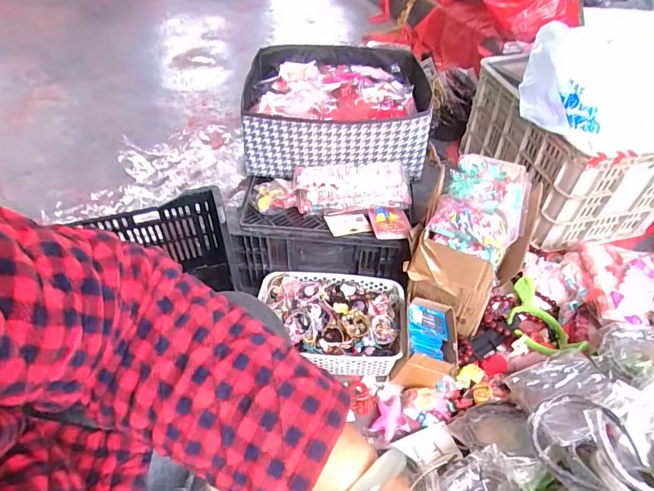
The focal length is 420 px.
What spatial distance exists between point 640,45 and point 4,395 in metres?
1.319

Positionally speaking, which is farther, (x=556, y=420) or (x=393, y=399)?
(x=393, y=399)

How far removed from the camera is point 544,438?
69.2 centimetres

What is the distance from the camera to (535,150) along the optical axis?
104.7 cm

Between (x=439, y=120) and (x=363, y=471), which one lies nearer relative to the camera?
(x=363, y=471)

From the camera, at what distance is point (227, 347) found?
278mm

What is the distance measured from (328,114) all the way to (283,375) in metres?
0.750

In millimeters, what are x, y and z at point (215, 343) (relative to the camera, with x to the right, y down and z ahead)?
(-73, 64, 279)

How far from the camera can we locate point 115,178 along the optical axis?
1372 millimetres

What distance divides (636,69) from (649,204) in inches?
12.85

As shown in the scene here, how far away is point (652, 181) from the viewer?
0.993m

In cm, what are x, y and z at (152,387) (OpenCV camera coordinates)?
(-10.9, 8.9, 26.6)

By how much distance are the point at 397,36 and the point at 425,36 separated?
0.145 meters

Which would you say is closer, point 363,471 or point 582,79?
point 363,471

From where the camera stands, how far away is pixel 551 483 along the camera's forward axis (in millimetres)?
655

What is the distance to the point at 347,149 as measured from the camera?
90.4 centimetres

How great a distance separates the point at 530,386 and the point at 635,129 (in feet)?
2.101

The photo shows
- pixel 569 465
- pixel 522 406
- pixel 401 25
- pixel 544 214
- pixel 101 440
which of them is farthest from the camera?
pixel 401 25

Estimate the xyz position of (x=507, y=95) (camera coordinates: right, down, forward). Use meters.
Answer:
(0.471, -0.391, 1.101)

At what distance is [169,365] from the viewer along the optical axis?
266mm

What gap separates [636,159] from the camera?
0.912 meters

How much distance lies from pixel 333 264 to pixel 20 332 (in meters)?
0.754

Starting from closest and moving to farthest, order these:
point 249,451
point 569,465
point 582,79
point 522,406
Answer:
1. point 249,451
2. point 569,465
3. point 522,406
4. point 582,79
